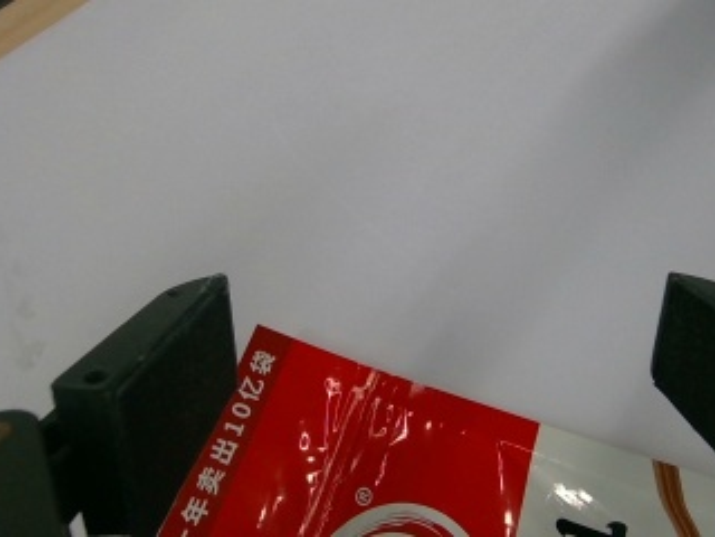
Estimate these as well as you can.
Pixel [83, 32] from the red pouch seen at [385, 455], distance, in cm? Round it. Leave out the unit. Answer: 30
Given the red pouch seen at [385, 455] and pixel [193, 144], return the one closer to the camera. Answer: red pouch seen at [385, 455]
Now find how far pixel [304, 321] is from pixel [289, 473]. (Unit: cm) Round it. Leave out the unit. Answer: 6
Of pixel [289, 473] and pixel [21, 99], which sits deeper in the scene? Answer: pixel [21, 99]
